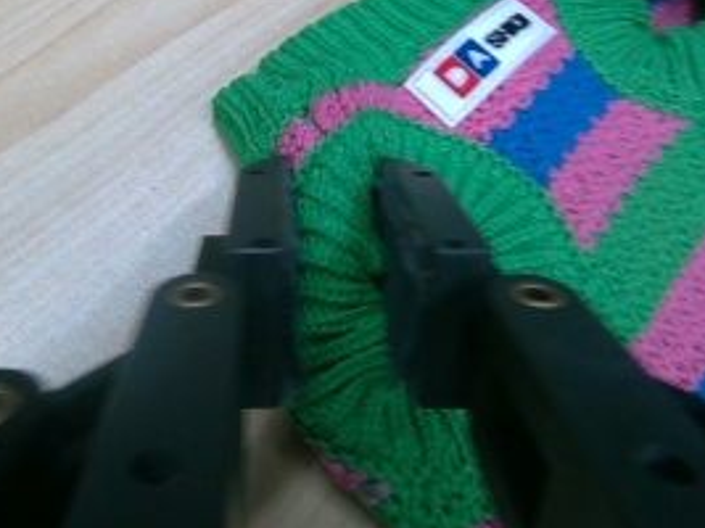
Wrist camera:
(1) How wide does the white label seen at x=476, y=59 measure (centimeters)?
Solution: 1.4 centimeters
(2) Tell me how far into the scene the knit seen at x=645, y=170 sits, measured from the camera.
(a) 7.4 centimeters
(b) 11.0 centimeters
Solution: (b) 11.0 centimeters
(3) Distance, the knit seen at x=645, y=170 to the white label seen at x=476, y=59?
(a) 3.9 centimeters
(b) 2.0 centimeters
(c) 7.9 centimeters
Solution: (a) 3.9 centimeters
